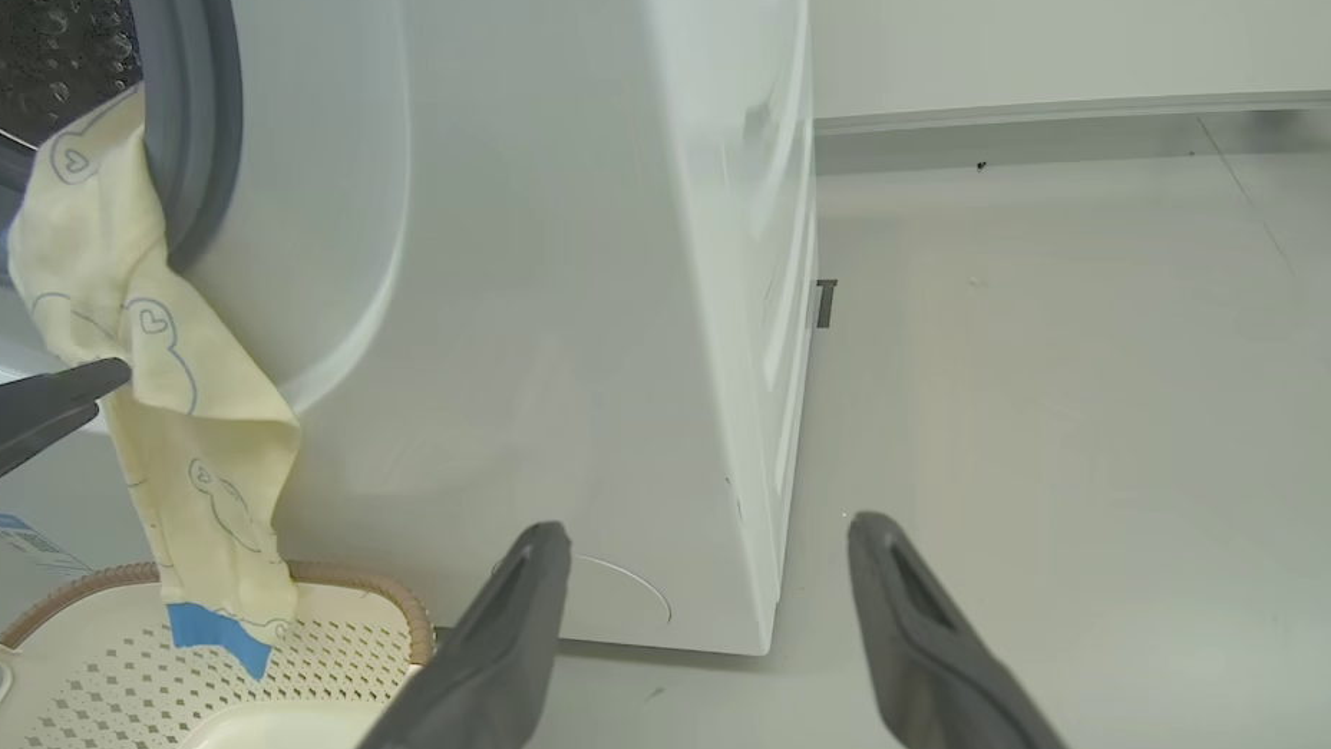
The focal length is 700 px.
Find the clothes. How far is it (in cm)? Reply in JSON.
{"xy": [182, 405], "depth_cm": 28.0}
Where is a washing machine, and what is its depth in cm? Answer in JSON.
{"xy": [541, 218], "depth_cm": 22.4}
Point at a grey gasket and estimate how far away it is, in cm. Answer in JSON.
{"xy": [211, 106], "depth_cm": 23.4}
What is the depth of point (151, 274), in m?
0.259
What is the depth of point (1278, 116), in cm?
82.2
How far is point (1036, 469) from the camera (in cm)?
54.9
